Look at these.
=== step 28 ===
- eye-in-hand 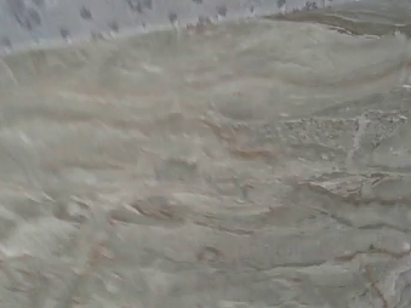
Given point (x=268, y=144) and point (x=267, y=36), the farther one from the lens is point (x=267, y=36).
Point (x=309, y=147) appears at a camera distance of 36.1 centimetres.
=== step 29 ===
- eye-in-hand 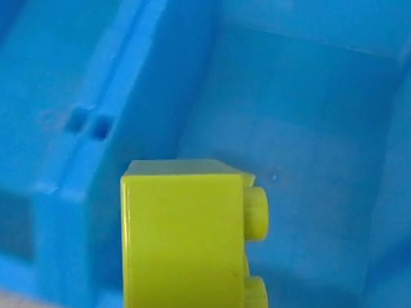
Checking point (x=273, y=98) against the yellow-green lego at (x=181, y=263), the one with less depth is the yellow-green lego at (x=181, y=263).
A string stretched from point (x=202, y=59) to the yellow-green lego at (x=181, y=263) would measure 24.3 centimetres.
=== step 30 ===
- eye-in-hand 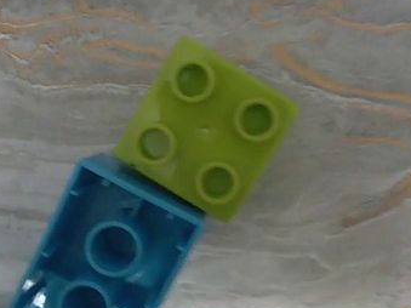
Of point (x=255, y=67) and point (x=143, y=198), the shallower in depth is point (x=143, y=198).
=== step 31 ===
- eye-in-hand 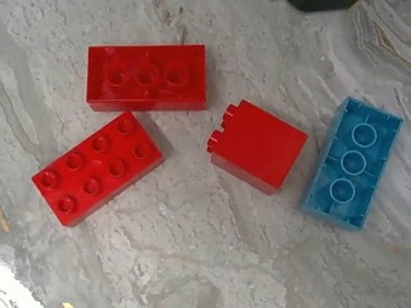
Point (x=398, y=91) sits 27.8 centimetres from the camera.
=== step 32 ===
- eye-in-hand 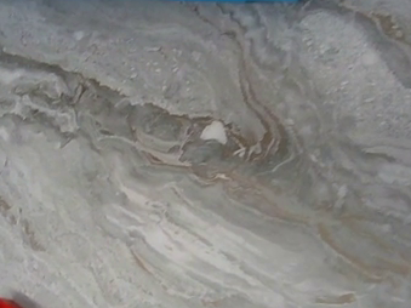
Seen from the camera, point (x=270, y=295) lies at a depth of 30.8 centimetres.
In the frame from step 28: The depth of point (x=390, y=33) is 45.1 centimetres.
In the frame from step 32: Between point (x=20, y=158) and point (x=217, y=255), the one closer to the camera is point (x=217, y=255).
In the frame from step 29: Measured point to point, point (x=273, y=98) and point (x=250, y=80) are 2.1 centimetres apart.
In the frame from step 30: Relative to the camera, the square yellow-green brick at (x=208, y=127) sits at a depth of 10.6 centimetres.
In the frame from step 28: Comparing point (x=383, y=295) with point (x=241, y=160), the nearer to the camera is point (x=383, y=295).
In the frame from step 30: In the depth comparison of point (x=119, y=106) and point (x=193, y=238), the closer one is point (x=193, y=238).
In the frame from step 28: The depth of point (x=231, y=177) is 34.6 centimetres.
